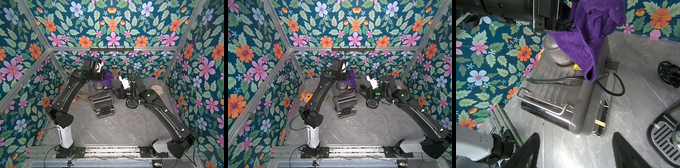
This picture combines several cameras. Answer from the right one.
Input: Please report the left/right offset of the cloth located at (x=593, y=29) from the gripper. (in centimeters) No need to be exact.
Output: 3 right
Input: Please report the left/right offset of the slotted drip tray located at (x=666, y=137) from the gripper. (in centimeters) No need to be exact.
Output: 27 right
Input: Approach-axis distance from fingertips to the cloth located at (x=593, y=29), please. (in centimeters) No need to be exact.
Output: 12
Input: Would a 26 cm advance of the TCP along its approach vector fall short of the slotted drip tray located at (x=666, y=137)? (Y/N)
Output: N
